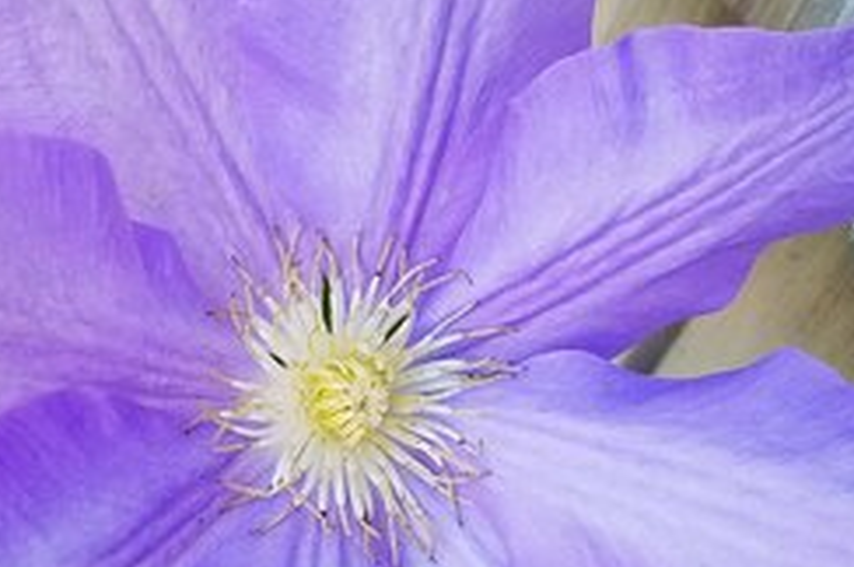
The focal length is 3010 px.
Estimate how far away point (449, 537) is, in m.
0.31
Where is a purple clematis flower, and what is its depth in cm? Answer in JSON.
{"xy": [358, 418], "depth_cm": 31.1}
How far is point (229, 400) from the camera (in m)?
0.31
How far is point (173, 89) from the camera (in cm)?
30.6
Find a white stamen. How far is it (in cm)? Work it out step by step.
Pixel: (351, 393)
Opposite edges: (313, 253), (393, 558)
Apparent size = sqrt((393 - 313)^2 + (558 - 253)^2) = 315 px
True size: about 3.3 cm
Distance from the camera = focal length * true size / apparent size = 3010 * 3.3 / 315 = 31.5 cm
